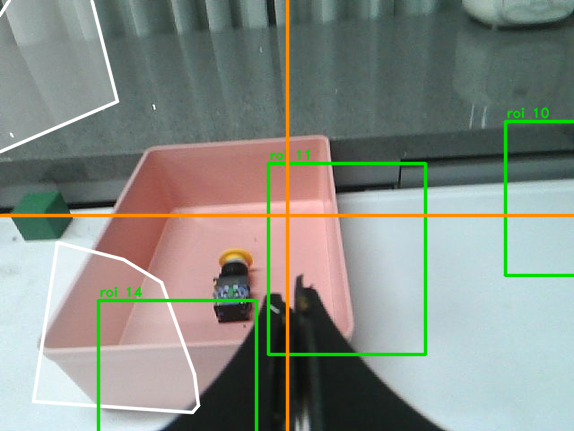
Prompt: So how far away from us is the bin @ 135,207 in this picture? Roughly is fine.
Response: 52 cm

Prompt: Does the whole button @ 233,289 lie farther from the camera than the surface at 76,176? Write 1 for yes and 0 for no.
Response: 0

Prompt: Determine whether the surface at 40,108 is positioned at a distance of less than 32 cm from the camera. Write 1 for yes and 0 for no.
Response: 0

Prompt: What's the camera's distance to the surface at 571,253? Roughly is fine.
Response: 51 cm

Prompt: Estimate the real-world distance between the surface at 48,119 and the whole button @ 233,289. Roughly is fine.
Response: 45 cm

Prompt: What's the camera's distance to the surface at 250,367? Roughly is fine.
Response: 8 cm

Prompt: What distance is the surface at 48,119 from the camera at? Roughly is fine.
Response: 70 cm

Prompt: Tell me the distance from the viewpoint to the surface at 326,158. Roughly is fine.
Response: 55 cm

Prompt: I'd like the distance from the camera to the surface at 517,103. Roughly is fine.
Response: 61 cm

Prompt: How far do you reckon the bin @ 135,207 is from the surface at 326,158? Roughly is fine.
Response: 24 cm

